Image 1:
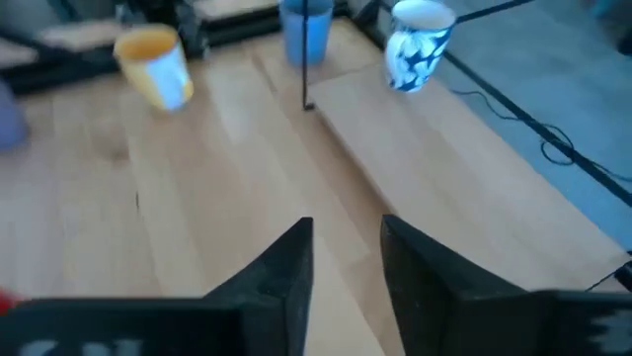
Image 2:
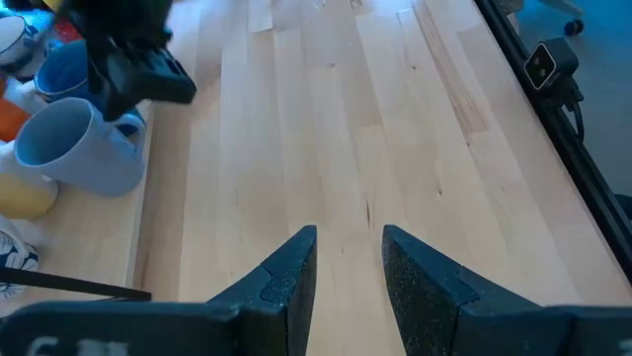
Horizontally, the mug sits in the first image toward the left.
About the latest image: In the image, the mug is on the left.
